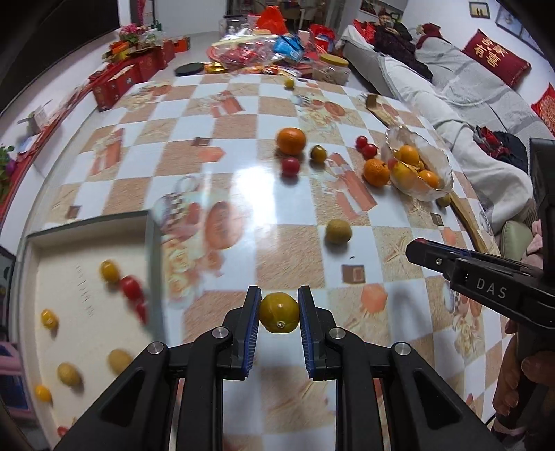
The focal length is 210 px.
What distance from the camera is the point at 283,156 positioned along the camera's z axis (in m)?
0.258

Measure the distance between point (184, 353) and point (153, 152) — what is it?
274 millimetres

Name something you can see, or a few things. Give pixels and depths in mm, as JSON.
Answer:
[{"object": "tan round fruit", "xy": [338, 231], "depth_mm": 195}, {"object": "grey-rimmed box", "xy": [149, 263], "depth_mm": 147}, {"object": "red tomato", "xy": [290, 166], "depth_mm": 229}, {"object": "dark tomato", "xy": [318, 153], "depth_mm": 245}, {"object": "yellow cherry tomato", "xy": [279, 313], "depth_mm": 104}]

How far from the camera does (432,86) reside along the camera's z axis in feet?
3.241

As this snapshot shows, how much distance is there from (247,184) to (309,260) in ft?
0.350

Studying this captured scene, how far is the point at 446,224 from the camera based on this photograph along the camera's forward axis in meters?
0.251

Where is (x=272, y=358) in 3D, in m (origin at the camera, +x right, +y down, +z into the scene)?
(-0.006, 0.101, 0.156)

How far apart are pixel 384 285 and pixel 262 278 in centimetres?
12.4

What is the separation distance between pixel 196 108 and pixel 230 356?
0.369m

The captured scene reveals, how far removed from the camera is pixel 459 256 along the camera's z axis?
10.4 centimetres

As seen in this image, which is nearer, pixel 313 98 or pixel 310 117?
pixel 310 117

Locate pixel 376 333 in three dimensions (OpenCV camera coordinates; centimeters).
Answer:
(9.2, 9.1, 17.4)

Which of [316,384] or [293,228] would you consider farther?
[293,228]

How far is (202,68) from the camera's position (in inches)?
17.61

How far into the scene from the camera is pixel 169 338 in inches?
5.96

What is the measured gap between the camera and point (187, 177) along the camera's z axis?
0.744 ft

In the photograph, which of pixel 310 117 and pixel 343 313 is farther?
pixel 310 117

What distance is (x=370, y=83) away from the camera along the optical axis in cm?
158.1
